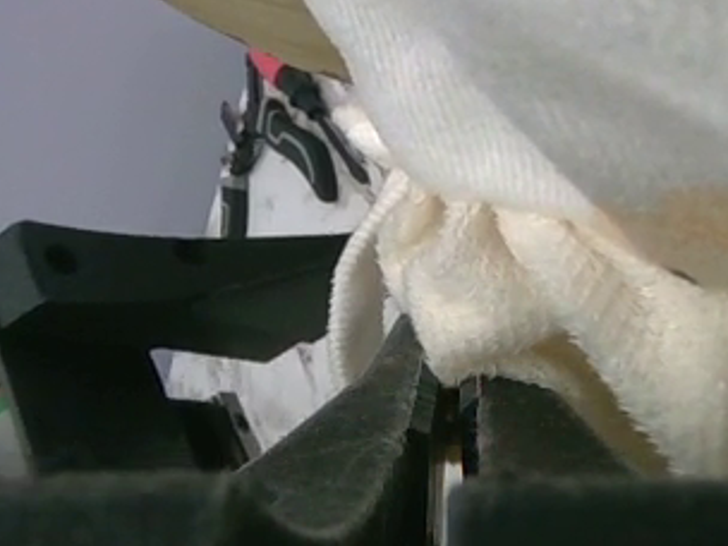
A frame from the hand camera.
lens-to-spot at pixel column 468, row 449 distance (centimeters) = 8.7
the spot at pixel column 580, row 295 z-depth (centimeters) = 9.5
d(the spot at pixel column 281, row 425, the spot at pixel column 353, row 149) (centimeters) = 14.0
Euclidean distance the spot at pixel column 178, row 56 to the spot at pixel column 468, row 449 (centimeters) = 55.9
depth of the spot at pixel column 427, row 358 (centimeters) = 11.2
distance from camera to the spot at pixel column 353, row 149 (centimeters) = 45.0
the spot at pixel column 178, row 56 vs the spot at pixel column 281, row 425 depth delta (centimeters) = 12.9
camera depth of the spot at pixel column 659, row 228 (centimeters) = 8.9
